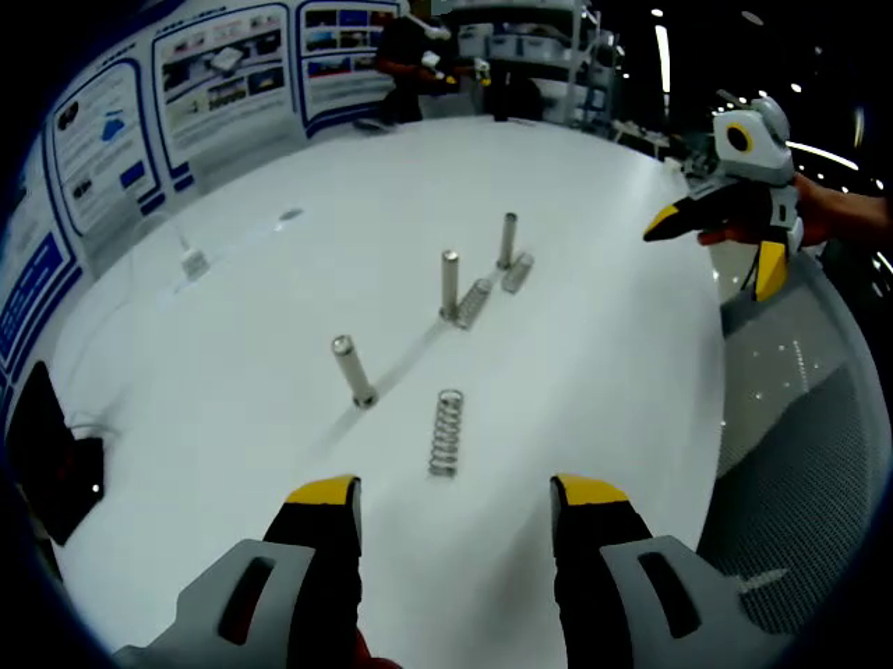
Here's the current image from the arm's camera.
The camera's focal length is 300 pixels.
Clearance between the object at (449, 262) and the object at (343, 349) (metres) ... 0.08
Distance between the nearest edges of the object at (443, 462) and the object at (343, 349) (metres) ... 0.04
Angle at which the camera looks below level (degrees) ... 48
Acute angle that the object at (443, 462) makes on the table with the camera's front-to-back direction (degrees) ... 7
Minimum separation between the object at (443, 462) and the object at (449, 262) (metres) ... 0.06
